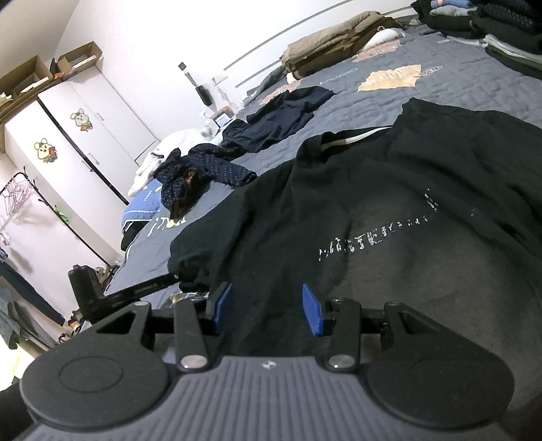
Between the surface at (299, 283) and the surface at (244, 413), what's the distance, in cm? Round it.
24 cm

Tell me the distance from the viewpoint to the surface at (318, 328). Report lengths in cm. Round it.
10 cm

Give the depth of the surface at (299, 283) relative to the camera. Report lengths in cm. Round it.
27 cm

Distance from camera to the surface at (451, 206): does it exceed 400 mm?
no

